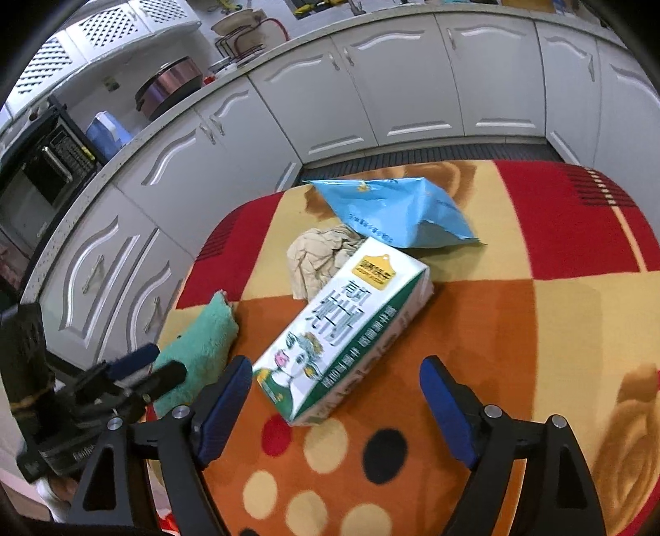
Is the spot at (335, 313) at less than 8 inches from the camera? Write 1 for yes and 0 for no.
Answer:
1
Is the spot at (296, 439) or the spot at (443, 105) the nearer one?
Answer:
spot at (296, 439)
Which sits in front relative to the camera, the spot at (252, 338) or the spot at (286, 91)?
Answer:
spot at (252, 338)
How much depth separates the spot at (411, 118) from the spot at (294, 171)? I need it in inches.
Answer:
11.8
